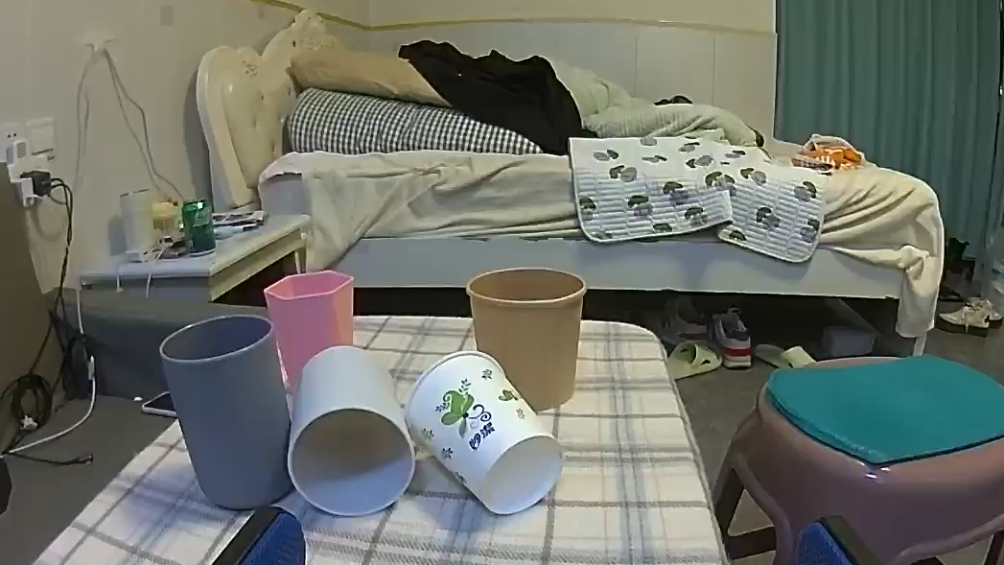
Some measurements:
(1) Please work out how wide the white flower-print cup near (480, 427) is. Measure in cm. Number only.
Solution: 5.8
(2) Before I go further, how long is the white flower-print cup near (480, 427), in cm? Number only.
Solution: 9.9
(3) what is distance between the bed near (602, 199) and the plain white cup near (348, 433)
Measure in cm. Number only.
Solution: 120.4
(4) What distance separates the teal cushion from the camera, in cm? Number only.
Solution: 46.4
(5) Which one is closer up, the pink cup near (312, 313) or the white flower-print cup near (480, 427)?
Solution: white flower-print cup
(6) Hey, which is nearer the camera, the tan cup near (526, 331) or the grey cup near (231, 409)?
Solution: grey cup
